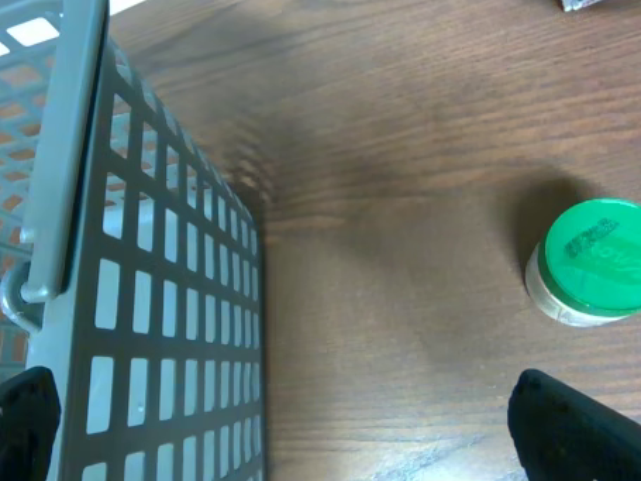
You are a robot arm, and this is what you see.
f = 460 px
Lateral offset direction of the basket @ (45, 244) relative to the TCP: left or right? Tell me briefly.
Going by the photo, left.
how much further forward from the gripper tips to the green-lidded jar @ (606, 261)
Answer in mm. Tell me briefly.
Around 148 millimetres to go.
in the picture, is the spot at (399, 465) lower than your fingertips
Yes.
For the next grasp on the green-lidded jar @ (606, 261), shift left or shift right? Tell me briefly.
Right for the green-lidded jar @ (606, 261).
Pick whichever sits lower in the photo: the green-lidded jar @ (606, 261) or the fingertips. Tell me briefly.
In the photo, the fingertips appear lower than the green-lidded jar @ (606, 261).
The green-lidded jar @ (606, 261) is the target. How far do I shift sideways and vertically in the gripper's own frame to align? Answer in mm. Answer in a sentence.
Shift 178 millimetres to the right and 53 millimetres down.
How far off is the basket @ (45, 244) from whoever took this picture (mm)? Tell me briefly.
129 millimetres or so.
